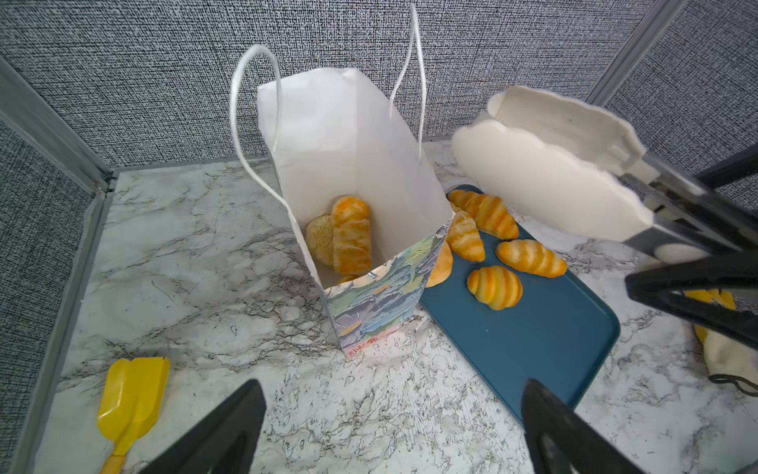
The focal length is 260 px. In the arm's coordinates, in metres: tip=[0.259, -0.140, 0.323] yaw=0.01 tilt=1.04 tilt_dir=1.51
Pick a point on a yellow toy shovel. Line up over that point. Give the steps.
Yellow toy shovel: at (131, 394)
Going straight down, the gripper lands at: (358, 416)
Offset right in the image ~ -0.287 m
Offset up in the image ~ 0.023 m
Image right, in the arm's axes = (cos(yaw), sin(yaw)) = (cos(0.01), sin(0.01)) = (1.000, 0.010)
Image up, in the arm's axes = (-sin(yaw), cos(yaw)) = (-0.010, 1.000)
Move = offset right * image right + offset up * image up = -0.287 * (1.000, 0.010) + 0.023 * (-0.010, 1.000) = (-0.287, 0.020) m
Target = tip + move = (0.259, -0.140) + (-0.287, 0.020) = (-0.028, -0.120) m
Distance to move = sqrt((-0.287)**2 + 0.020**2) = 0.288 m
Already lined up (within 0.02 m)? 0.288 >= 0.02, so no
